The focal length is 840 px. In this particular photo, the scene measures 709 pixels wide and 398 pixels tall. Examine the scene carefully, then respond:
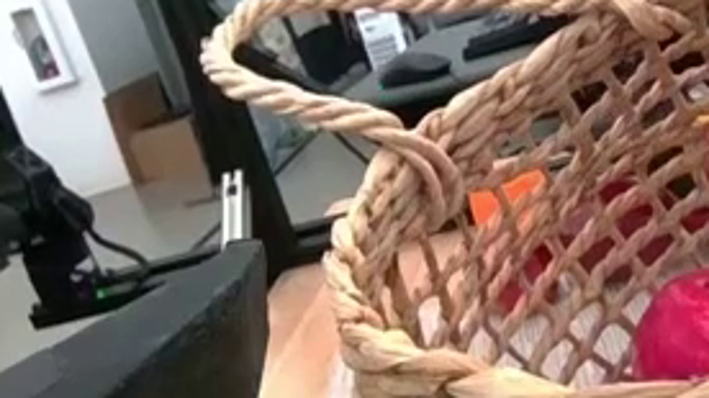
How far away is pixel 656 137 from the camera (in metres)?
0.339

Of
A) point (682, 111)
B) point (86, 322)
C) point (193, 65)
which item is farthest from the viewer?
point (86, 322)

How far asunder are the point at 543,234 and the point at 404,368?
17.9 centimetres

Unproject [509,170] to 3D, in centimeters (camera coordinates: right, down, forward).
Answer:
(6.0, -1.1, 31.8)

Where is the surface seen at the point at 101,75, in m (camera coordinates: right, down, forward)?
(-1.617, -0.807, 5.653)

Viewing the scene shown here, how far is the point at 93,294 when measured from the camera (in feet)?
3.032

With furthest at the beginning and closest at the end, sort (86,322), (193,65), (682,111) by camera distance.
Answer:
(86,322) > (193,65) > (682,111)

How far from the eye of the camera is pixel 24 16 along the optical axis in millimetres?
5511

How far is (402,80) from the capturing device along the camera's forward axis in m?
1.243

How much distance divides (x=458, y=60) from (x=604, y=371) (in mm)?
925

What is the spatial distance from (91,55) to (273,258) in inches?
201.08

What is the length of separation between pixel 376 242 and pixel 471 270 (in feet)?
0.237

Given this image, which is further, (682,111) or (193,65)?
(193,65)

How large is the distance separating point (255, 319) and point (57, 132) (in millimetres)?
5886

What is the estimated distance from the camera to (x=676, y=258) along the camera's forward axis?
364 millimetres

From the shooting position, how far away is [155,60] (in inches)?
230.09

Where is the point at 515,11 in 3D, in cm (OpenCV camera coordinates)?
(6.0, -7.0, 30.8)

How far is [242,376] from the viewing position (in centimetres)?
9.9

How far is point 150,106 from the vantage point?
569.5 cm

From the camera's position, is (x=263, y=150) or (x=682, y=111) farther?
(x=263, y=150)

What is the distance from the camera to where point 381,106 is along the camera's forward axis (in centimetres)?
120.9

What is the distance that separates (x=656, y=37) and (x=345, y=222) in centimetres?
15.3

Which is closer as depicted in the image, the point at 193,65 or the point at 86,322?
the point at 193,65
